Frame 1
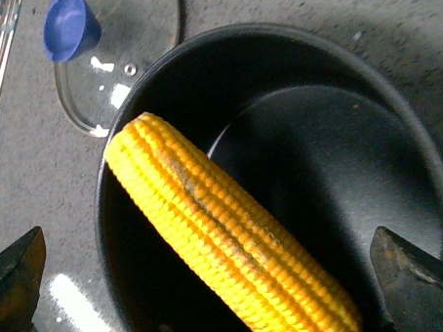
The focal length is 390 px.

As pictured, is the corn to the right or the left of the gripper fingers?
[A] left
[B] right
B
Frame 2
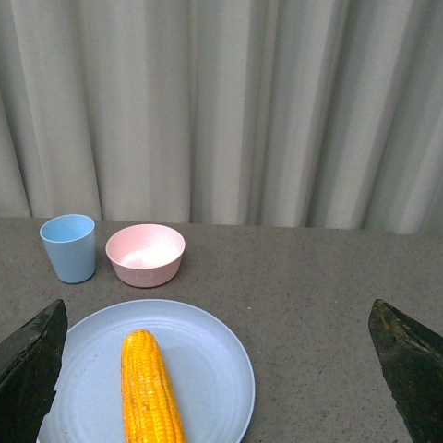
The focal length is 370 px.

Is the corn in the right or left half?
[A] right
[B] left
B
